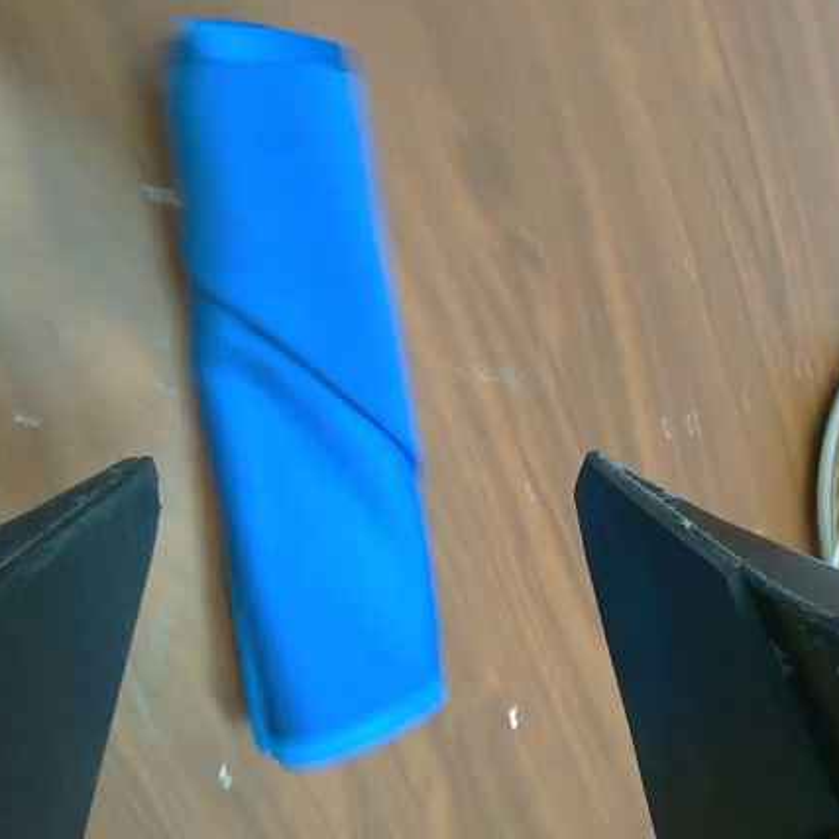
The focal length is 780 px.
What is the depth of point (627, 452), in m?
0.393
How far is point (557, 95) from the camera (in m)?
0.363
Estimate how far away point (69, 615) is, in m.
0.106
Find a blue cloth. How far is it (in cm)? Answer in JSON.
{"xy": [299, 366], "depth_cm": 27.2}
